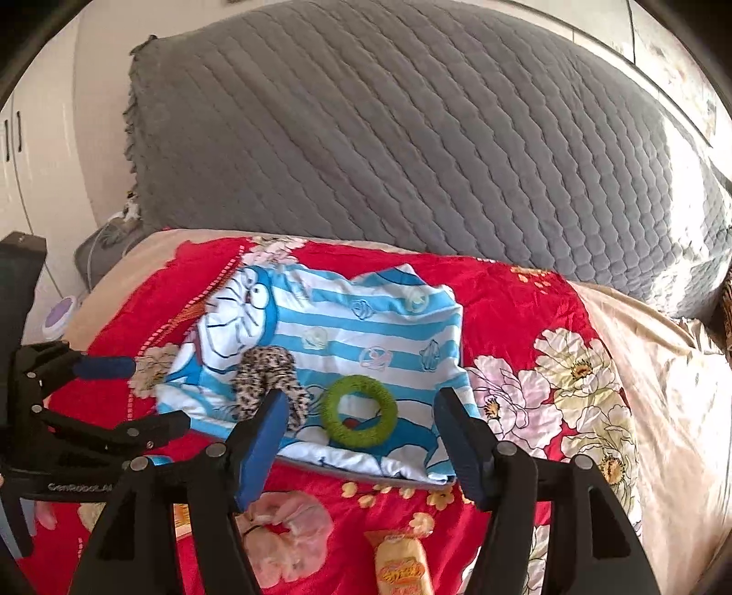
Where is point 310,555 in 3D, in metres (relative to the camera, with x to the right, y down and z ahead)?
(-0.040, 0.179, 0.155)

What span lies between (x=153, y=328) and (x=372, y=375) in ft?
1.06

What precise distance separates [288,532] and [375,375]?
0.19 meters

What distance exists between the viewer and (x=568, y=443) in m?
0.23

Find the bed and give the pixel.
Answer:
(641, 366)

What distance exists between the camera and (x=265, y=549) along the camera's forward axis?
14.2 cm

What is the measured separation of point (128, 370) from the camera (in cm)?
16.2

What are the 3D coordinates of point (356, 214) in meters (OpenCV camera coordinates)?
(-0.014, -0.209, 0.530)

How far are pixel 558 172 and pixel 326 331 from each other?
53.3 centimetres

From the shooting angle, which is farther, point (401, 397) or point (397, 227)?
point (397, 227)

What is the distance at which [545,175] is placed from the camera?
1.350ft

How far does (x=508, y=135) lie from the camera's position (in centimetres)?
38.7

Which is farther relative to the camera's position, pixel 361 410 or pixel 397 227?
pixel 397 227

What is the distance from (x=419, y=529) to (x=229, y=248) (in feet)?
1.68

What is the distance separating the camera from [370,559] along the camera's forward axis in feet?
0.56

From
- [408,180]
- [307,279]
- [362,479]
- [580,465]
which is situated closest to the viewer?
[580,465]

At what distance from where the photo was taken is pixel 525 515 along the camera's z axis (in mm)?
49

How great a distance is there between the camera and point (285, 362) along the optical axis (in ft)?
0.94
